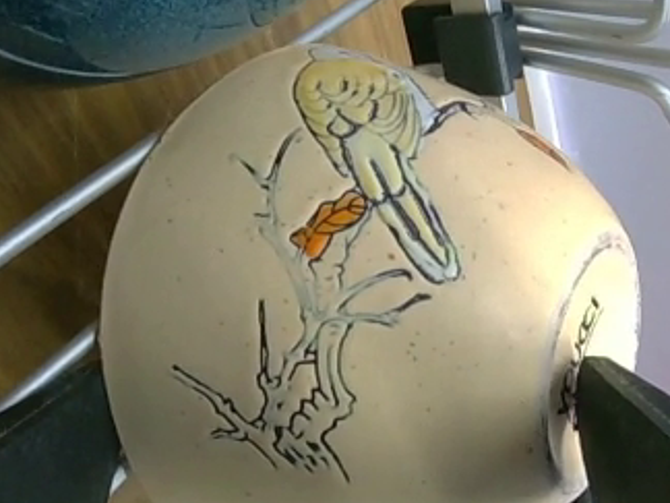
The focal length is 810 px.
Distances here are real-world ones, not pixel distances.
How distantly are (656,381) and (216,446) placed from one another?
409 millimetres

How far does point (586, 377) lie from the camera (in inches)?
5.27

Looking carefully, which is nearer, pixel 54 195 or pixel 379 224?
pixel 379 224

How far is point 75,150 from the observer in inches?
7.18

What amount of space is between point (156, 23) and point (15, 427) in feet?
0.189

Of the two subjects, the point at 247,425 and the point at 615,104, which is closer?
the point at 247,425

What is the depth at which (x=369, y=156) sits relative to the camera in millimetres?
128

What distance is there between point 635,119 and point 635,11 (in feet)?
0.737

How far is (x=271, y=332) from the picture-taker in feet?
0.399

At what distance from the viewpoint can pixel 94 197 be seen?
187 mm

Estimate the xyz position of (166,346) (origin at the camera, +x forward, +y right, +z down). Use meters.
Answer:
(0.127, -0.026, 0.015)

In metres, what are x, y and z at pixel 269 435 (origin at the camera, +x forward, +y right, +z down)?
(0.123, -0.010, 0.028)

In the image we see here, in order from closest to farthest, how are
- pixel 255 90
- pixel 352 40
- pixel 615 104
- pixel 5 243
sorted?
pixel 255 90
pixel 5 243
pixel 352 40
pixel 615 104

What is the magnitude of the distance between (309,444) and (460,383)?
0.080 ft

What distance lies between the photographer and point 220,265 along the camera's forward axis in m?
0.125

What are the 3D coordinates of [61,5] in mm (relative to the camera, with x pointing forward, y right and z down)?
(83, -27, -25)

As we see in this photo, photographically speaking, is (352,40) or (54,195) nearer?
(54,195)

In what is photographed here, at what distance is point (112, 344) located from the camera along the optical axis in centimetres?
13.2

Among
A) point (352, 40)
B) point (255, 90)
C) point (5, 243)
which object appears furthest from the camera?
point (352, 40)

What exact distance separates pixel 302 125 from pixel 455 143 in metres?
0.025

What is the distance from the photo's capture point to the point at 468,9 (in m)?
0.183

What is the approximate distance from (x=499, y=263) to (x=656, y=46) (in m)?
0.076

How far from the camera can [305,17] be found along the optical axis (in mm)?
234
